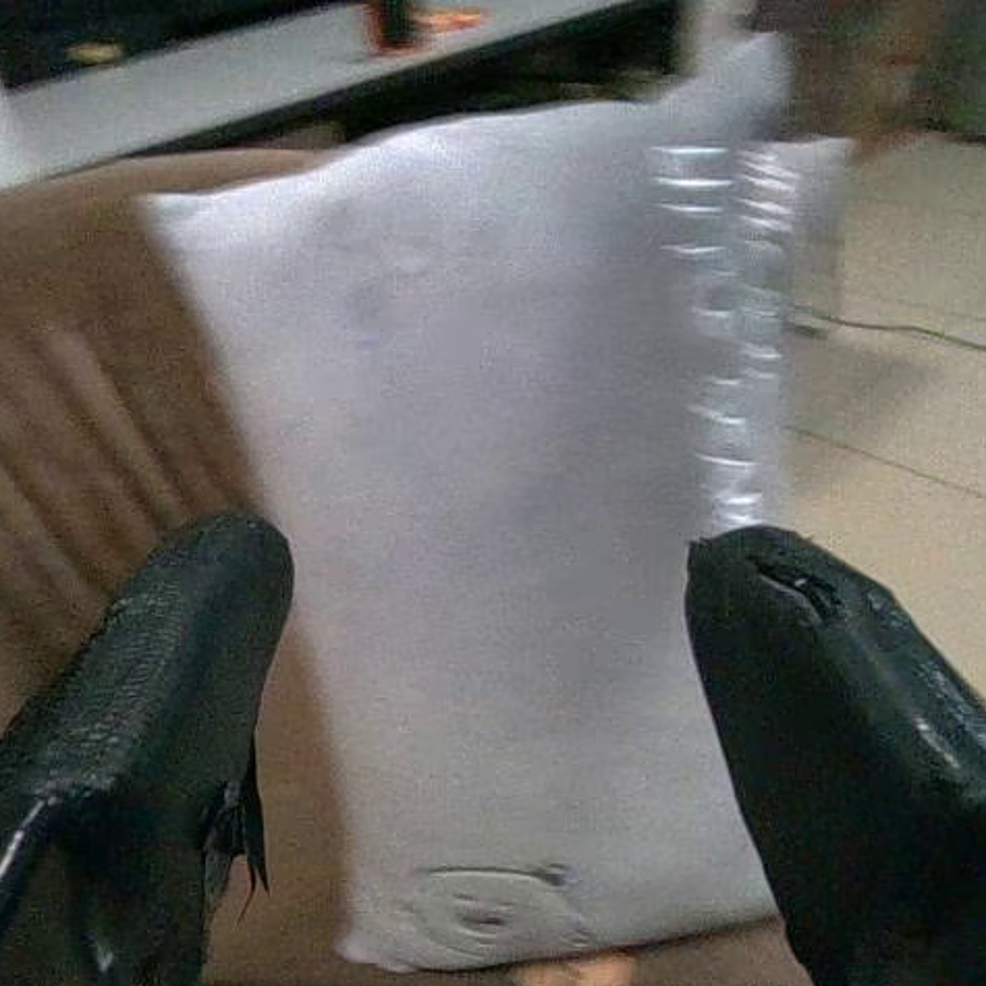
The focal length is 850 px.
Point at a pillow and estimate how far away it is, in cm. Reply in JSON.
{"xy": [488, 331], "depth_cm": 33.2}
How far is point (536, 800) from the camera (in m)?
0.362
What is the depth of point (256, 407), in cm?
36.5
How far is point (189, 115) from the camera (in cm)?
83.1
